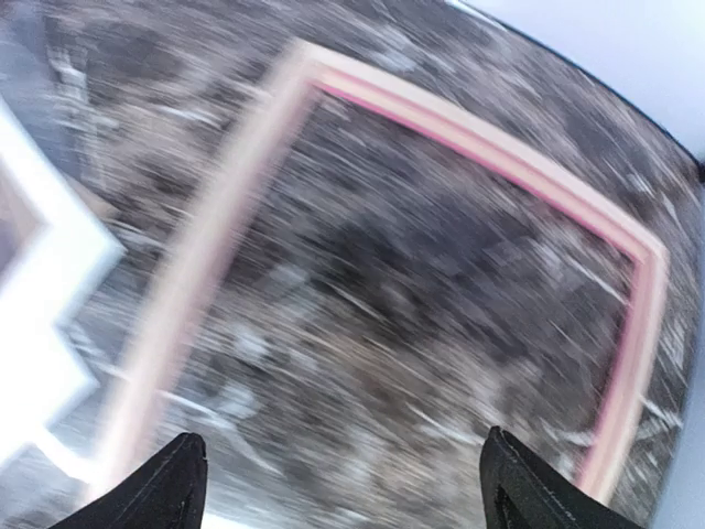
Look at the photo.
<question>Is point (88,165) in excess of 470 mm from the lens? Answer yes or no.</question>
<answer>no</answer>
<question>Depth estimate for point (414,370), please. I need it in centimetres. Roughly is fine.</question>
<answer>about 21 cm</answer>
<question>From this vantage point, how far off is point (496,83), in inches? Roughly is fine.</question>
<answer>about 10 in</answer>
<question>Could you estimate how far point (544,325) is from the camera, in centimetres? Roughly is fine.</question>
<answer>about 23 cm</answer>
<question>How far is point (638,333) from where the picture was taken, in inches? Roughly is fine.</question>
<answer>about 10 in</answer>
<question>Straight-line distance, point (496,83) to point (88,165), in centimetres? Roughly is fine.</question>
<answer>about 31 cm</answer>
